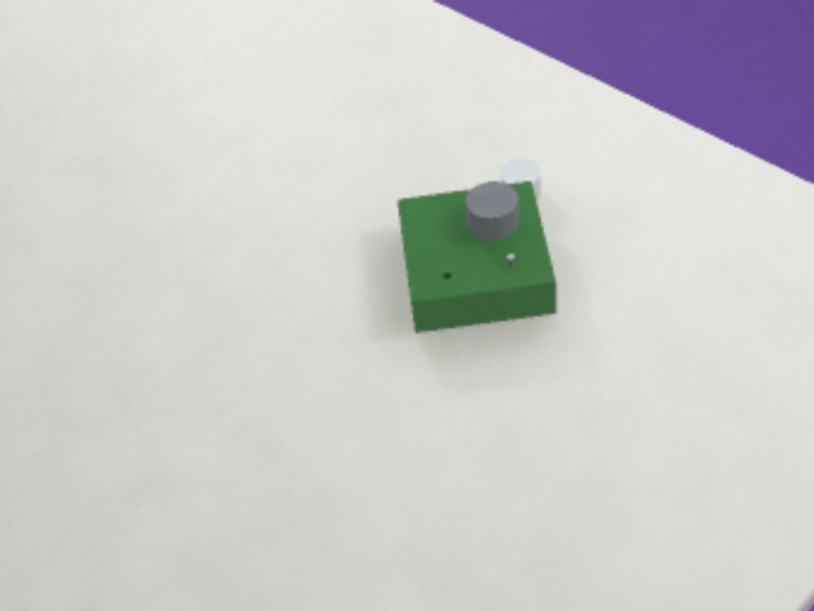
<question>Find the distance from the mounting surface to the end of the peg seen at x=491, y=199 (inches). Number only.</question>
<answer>1</answer>
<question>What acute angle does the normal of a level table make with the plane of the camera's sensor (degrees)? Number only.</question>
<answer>49</answer>
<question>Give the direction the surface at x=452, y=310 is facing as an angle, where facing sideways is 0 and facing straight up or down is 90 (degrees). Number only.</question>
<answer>1</answer>
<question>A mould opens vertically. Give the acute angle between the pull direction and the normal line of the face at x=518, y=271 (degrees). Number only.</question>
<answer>4</answer>
